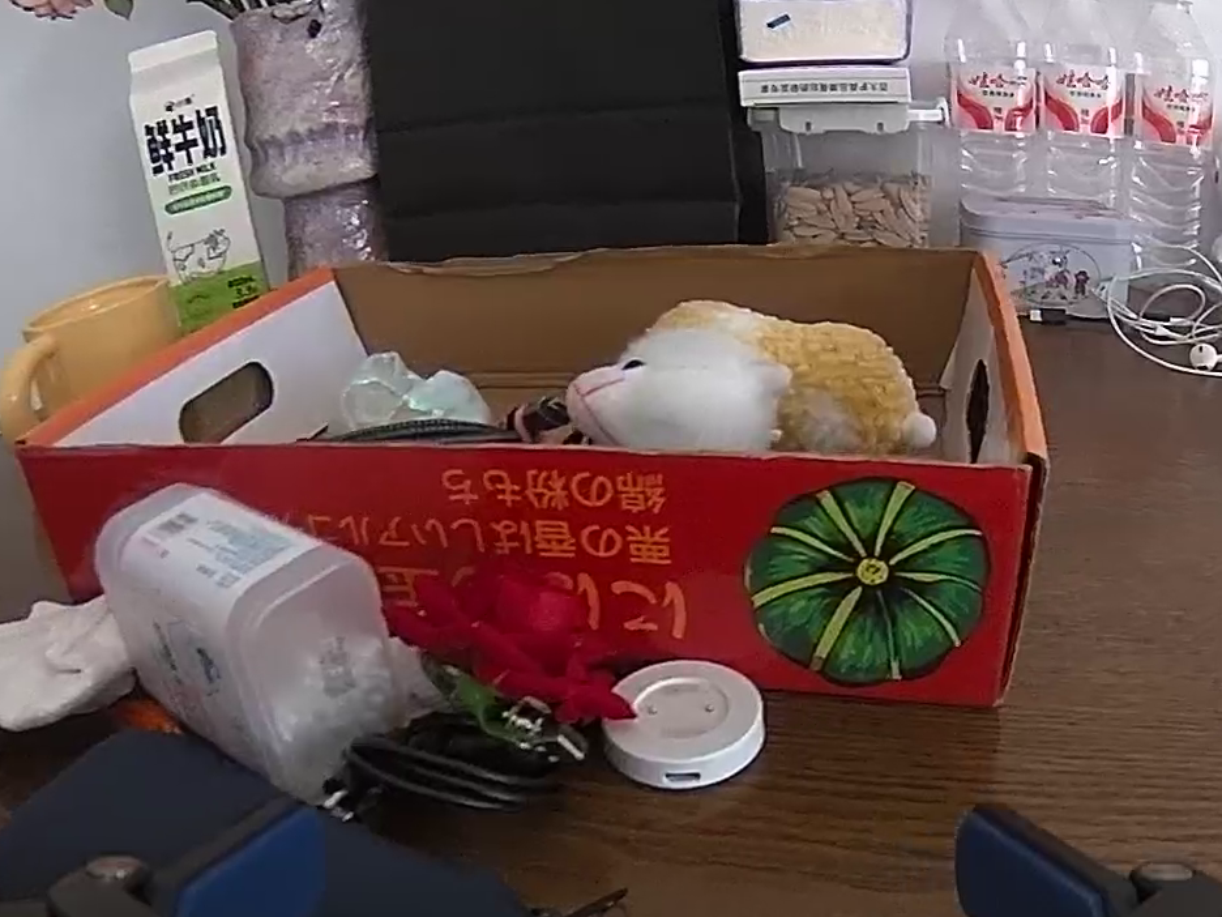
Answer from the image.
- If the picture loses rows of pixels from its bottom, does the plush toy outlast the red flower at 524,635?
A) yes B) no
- A
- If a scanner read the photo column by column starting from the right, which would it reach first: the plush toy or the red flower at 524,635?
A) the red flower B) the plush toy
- B
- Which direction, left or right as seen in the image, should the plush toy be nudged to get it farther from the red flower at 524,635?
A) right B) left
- A
